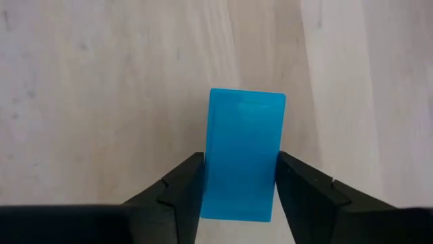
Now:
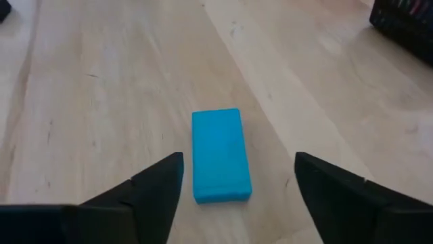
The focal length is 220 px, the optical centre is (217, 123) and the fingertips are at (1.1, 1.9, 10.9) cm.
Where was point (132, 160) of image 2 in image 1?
[139, 80]
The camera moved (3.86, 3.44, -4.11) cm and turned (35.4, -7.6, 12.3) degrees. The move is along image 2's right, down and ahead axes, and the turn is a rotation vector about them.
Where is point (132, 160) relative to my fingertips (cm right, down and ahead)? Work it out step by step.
Same point in image 1: (139, 80)
Lens distortion: small
With the camera's turn undone = (139, 80) rotated by (-35.4, 7.6, -12.3) degrees = (173, 237)
Parallax in y = 237 - 160 = 77 px
Pixels from centre = 237 - 123 = 114 px
Depth = (focal length × move down - pixels from centre × move ahead) / parallax = (220 × 3.44 - 114 × (-4.11)) / 77 = (756.8 - (-468.54)) / 77 = 1225.34 / 77 = 15.9 cm
Right of the camera = (x - centre x) × depth / focal length = (132 - 217) × 15.9 / 220 = -6.1 cm
Down from the camera = (y - centre y) × depth / focal length = (160 - 123) × 15.9 / 220 = 2.7 cm
Offset = (right, down, depth) - fingertips = (-6.1, 2.7, 15.9) - (1.1, 1.9, 10.9) = (-7.2, 0.8, 5.0) cm
Is that point where the fingertips would close? no
